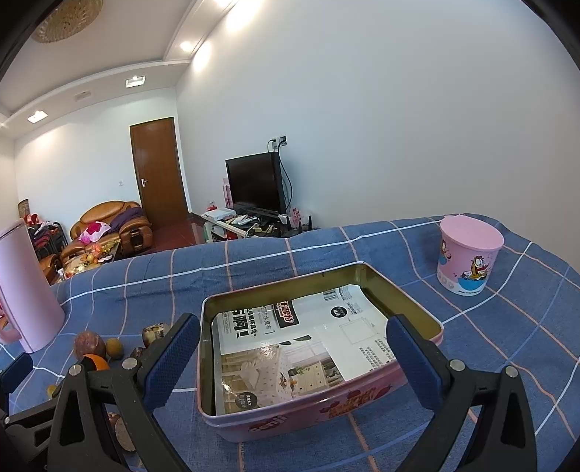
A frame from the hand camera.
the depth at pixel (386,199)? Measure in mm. 1084
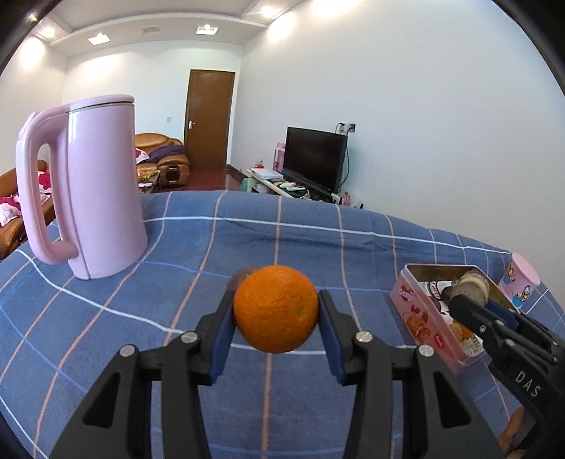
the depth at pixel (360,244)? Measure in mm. 291
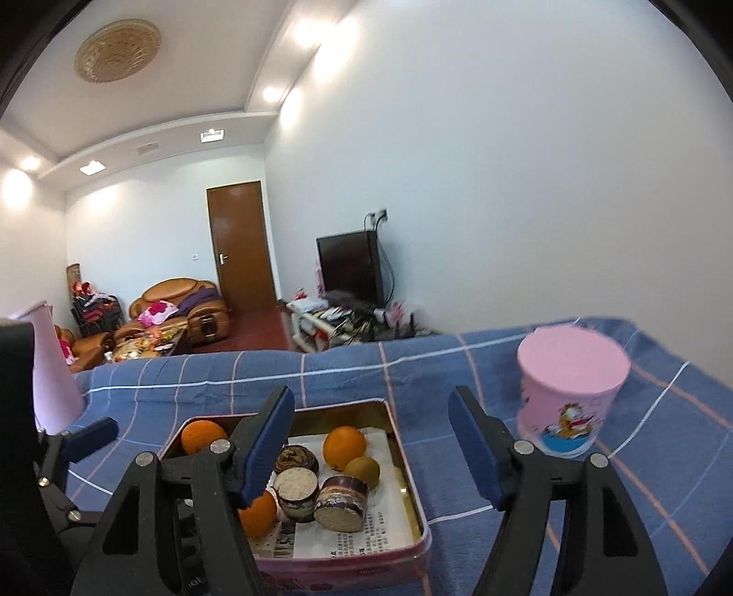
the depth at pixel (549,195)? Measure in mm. 734
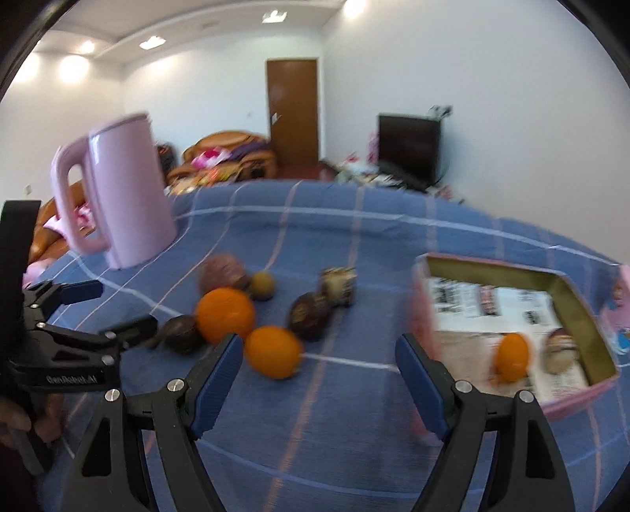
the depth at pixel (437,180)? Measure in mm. 1362
